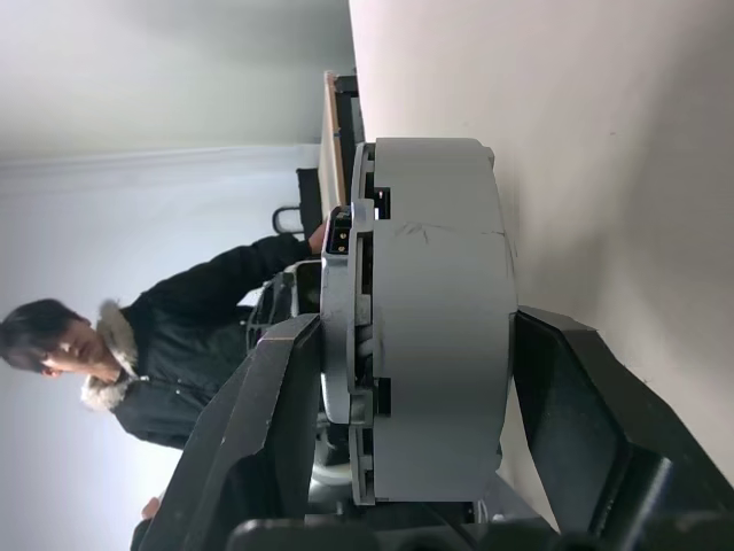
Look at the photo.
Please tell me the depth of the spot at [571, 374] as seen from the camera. around 7.4 cm
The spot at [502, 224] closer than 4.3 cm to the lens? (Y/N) N
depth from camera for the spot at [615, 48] around 13.5 cm
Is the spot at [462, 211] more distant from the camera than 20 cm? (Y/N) N
